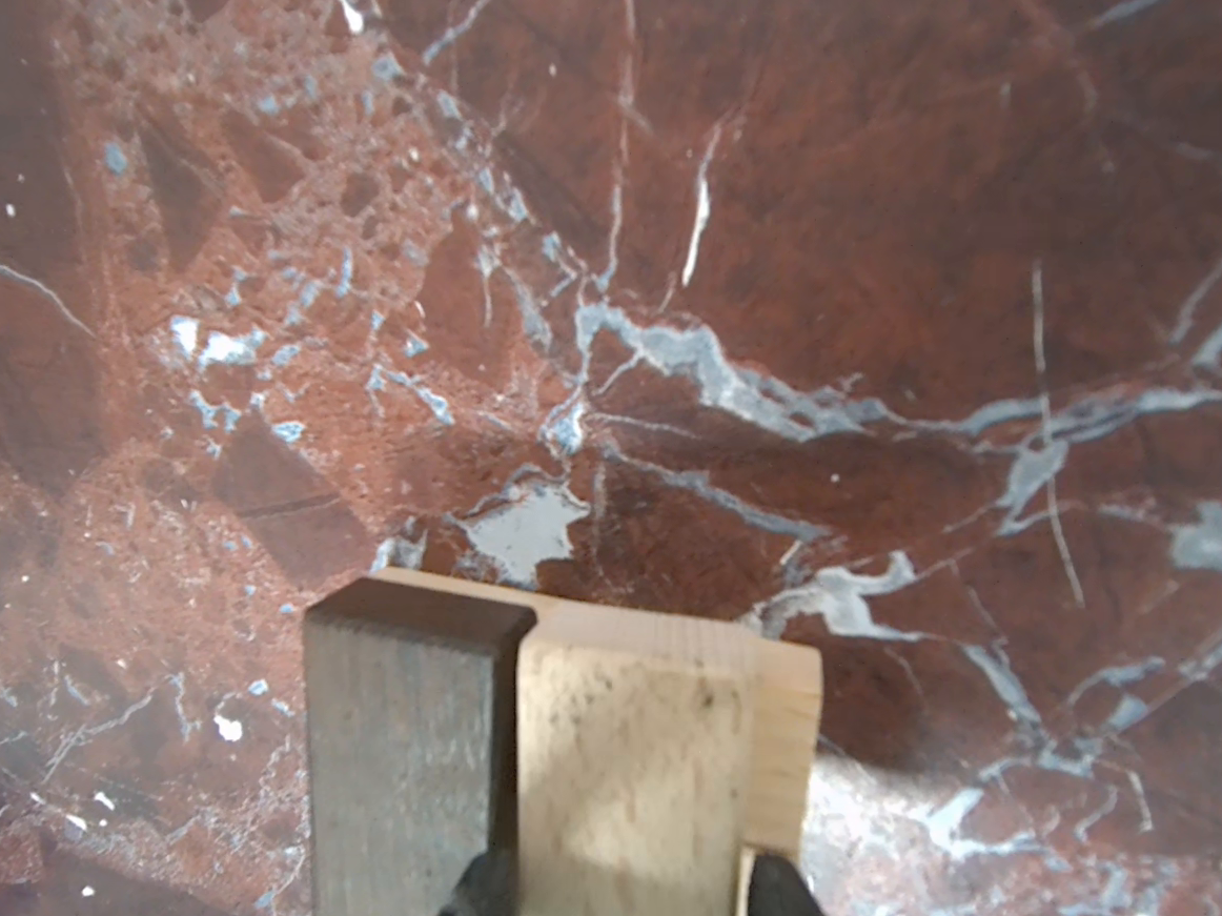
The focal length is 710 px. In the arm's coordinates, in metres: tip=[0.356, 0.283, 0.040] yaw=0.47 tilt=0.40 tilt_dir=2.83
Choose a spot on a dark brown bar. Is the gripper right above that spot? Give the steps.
Dark brown bar: at (401, 774)
Going straight down, the gripper lands at: (613, 889)
Error right in the picture ≈ -0.030 m
Error up in the picture ≈ 0.012 m
Picture right, in the arm's axes = (cos(yaw), sin(yaw)) = (cos(0.47), sin(0.47)) = (0.892, 0.453)
Picture up, in the arm's axes = (-sin(yaw), cos(yaw)) = (-0.453, 0.892)
Move = error right · picture right + error up · picture up = -0.030 · (0.892, 0.453) + 0.012 · (-0.453, 0.892) = (-0.032, -0.003) m
Target = tip + move = (0.356, 0.283) + (-0.032, -0.003) = (0.324, 0.280) m
Distance to move = √((-0.032)² + (-0.003)²) = 0.032 m
Lined up (within 0.02 m)? 0.032 ≥ 0.02, so no
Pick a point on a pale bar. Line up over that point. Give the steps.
Pale bar: at (626, 765)
Going straight down, the gripper lands at: (613, 889)
Error right in the picture ≈ 0.002 m
Error up in the picture ≈ 0.018 m
Picture right, in the arm's axes = (cos(yaw), sin(yaw)) = (cos(0.47), sin(0.47)) = (0.892, 0.453)
Picture up, in the arm's axes = (-sin(yaw), cos(yaw)) = (-0.453, 0.892)
Move = error right · picture right + error up · picture up = 0.002 · (0.892, 0.453) + 0.018 · (-0.453, 0.892) = (-0.006, 0.017) m
Target = tip + move = (0.356, 0.283) + (-0.006, 0.017) = (0.350, 0.300) m
Distance to move = √((-0.006)² + 0.017²) = 0.018 m
Lined up before moving (within 0.02 m)? 0.018 < 0.02, so yes
